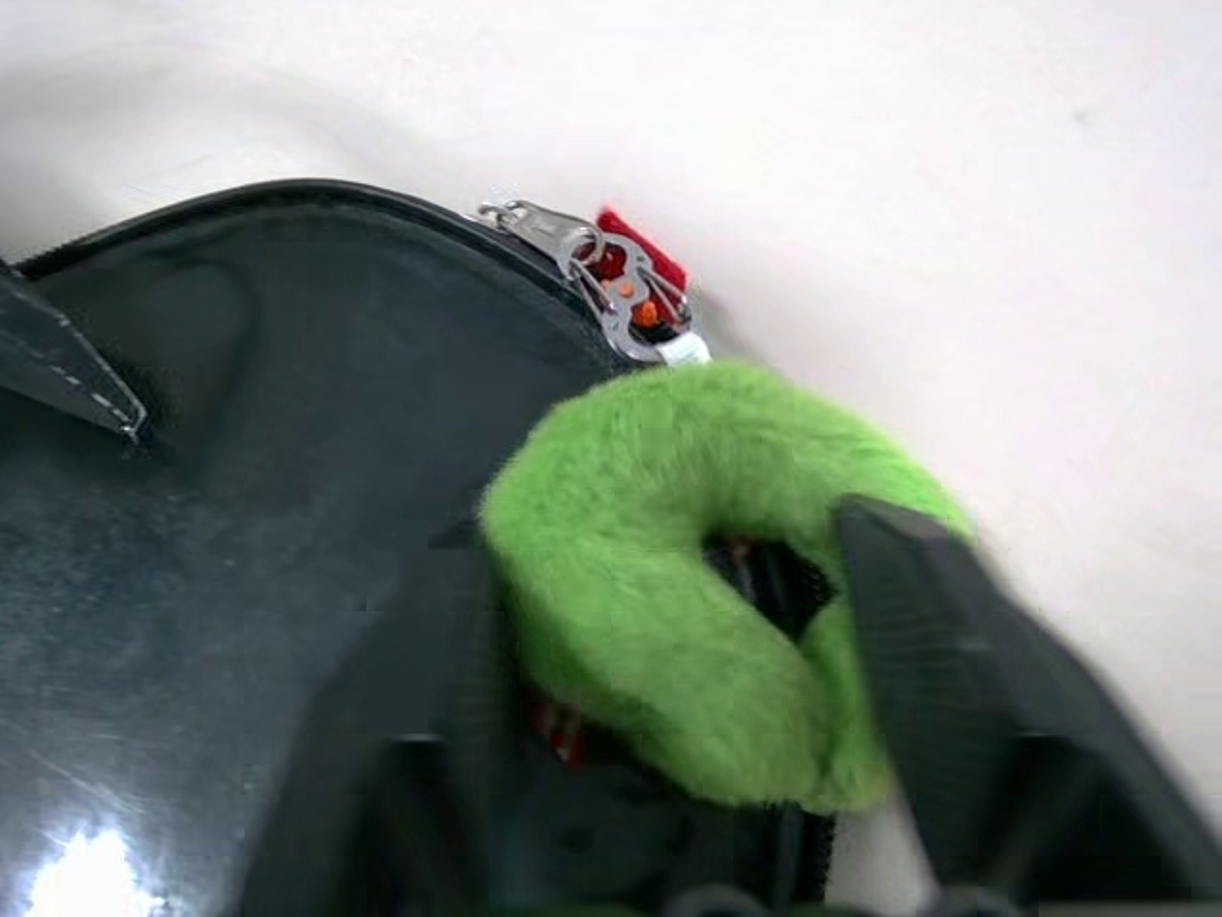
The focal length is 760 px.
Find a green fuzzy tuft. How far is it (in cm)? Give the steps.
Location: (655, 463)
Edge pixels: (653, 763), (765, 372)
Size in pixels = √((765 - 653)² + (763 - 372)²) = 407 px
Actual size ≈ 5.4 cm
Distance from the camera = focal length · actual size / size in pixels = 760 · 5.4 / 407 = 10.1 cm
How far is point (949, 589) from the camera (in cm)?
7.7
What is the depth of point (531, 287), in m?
0.133
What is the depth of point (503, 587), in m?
0.090
